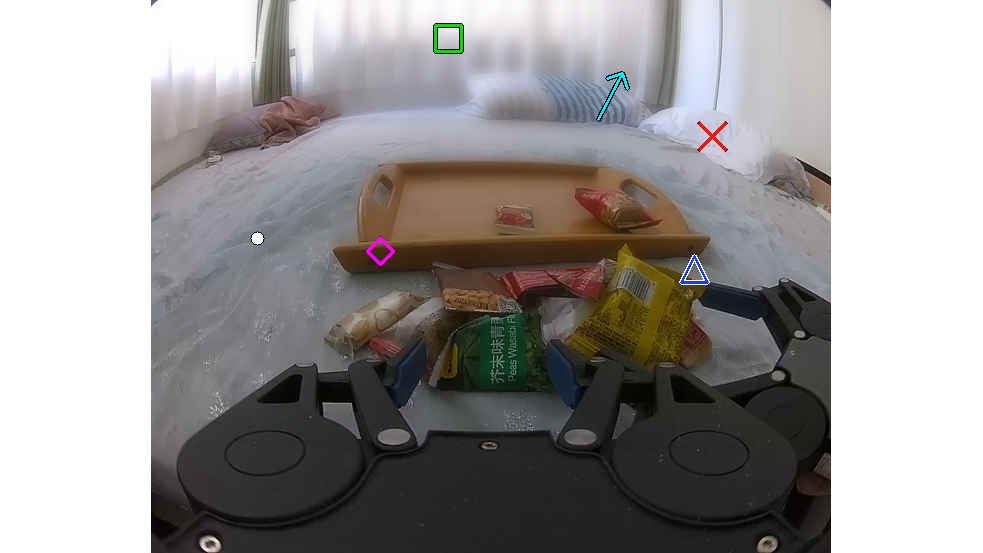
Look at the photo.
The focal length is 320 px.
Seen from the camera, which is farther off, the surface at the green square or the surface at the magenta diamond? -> The surface at the green square is more distant.
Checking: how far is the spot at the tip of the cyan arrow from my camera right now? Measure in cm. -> 153.7 cm.
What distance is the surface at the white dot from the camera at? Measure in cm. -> The camera is 27.2 cm from the surface at the white dot.
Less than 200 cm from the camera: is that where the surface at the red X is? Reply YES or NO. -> YES
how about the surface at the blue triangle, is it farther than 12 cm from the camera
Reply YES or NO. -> YES
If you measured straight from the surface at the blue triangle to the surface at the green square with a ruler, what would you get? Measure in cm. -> About 167.7 cm apart.
